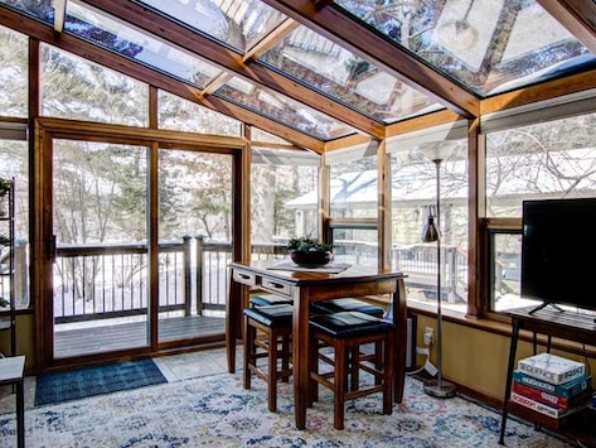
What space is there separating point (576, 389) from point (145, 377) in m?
2.90

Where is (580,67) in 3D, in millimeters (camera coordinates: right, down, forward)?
(1614, -895, 2619)

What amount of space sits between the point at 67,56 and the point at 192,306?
2506 mm

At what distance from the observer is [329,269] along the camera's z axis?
3069 mm

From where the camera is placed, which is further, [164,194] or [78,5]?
[164,194]

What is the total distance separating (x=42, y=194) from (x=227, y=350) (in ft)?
6.51

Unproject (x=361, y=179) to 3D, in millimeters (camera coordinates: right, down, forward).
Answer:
(619, -436, 4395)

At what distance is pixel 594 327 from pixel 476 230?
1109 millimetres

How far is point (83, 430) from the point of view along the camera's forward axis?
8.29 ft

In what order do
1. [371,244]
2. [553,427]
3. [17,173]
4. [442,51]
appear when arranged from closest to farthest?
[553,427], [442,51], [17,173], [371,244]

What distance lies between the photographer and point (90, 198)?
12.3 feet

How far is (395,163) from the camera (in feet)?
13.2

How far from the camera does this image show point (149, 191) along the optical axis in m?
3.98

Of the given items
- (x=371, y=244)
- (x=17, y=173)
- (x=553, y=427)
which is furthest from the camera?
(x=371, y=244)

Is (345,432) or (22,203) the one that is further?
(22,203)

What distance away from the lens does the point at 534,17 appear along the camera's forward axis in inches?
91.7

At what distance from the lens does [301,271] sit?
295 cm

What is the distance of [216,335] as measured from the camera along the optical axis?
432cm

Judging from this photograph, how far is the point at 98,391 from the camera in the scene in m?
3.13

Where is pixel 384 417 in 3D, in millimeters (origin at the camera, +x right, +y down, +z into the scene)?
(552, 1234, 2817)

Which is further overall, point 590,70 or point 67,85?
point 67,85

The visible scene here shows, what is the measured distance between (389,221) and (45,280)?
301 cm

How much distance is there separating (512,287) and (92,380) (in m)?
3.20
